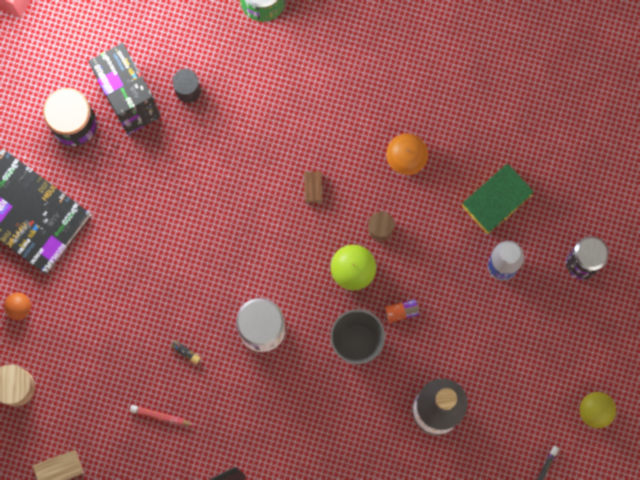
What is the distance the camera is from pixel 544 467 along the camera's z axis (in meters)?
3.472

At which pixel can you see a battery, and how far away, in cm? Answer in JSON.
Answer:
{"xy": [185, 352], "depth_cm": 349.4}

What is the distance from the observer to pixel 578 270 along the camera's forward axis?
3.440 metres

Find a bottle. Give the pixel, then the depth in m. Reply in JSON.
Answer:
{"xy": [505, 260], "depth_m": 3.372}

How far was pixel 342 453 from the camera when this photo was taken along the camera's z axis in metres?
3.485

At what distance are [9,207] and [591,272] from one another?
0.926m

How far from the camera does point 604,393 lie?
346.3 centimetres

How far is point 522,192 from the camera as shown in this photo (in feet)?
11.533

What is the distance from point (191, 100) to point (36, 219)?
1.026 ft

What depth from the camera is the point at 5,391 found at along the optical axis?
3437mm

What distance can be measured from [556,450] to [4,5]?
3.702 ft

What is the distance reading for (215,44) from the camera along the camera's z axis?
140.79 inches

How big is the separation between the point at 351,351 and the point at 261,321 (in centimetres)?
17.9

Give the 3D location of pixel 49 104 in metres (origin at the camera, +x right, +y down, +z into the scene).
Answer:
(-0.423, -0.212, 3.451)

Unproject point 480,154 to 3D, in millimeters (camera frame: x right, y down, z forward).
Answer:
(258, -138, 3550)

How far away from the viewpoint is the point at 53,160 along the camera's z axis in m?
3.551
